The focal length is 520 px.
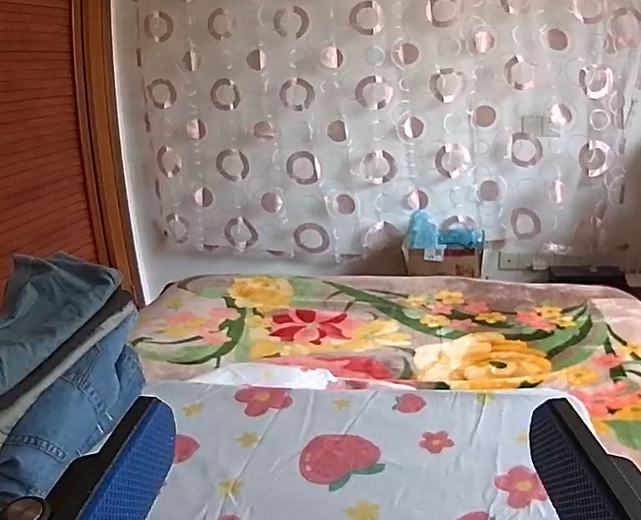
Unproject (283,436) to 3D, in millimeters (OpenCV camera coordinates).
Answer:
(-38, 175, 513)

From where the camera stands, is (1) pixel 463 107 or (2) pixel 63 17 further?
(1) pixel 463 107

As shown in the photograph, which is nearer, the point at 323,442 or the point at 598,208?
the point at 323,442

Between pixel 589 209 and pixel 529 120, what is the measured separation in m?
0.426

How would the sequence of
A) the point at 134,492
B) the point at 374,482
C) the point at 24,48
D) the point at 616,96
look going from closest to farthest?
1. the point at 134,492
2. the point at 374,482
3. the point at 24,48
4. the point at 616,96

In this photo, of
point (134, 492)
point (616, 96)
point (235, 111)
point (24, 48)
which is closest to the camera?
point (134, 492)

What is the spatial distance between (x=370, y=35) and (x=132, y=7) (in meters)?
1.070

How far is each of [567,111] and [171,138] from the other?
1629 millimetres

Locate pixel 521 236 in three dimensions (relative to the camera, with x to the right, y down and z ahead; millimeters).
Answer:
(789, -94, 2005)

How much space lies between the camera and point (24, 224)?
110.9 centimetres

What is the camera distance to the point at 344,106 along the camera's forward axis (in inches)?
80.23

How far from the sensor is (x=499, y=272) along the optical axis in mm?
2044

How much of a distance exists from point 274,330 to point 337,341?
164 mm

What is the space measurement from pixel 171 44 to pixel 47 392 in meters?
1.985

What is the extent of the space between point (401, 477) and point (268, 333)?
853 millimetres

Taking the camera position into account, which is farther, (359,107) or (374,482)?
(359,107)

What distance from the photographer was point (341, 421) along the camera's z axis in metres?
0.530

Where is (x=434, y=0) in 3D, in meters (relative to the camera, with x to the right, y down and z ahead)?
(0.422, -0.991, 1.833)

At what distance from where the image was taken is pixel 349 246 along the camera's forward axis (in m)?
2.206

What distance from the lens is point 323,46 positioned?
1982mm

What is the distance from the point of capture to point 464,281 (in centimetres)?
150.7

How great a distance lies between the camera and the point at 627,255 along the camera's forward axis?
1.913 metres

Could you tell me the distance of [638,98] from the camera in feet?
5.719
